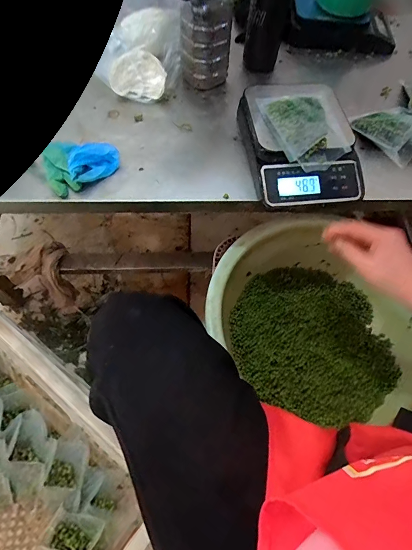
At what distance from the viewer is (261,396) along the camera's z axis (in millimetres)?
567

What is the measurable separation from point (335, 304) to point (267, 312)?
141 mm

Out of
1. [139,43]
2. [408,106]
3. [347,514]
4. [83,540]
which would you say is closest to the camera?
[347,514]

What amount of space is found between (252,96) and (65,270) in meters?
0.475

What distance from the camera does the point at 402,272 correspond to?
37.6cm

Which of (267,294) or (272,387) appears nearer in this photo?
(272,387)

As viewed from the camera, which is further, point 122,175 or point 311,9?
point 311,9

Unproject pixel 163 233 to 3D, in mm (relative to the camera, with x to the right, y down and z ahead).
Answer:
(-121, -118, 986)

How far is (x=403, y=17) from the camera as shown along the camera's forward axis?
2.299 feet

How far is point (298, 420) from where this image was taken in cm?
40.0

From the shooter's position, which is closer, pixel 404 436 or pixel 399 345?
pixel 404 436

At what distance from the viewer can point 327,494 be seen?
251mm

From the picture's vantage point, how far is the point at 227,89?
2.003 ft

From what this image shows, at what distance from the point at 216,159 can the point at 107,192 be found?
173 millimetres

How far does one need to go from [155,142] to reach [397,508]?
1.715 ft

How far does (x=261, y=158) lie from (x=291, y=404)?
0.381 metres

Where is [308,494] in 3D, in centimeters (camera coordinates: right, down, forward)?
(7.7, 16.4, 26.2)

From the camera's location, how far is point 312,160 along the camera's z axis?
469 mm

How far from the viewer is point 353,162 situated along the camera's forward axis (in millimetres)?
484

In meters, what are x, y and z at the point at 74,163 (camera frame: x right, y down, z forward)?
(-0.178, -0.152, 0.474)

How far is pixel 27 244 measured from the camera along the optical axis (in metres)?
1.007

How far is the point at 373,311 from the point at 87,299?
675mm

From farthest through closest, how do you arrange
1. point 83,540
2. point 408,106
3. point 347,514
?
point 408,106 > point 83,540 > point 347,514
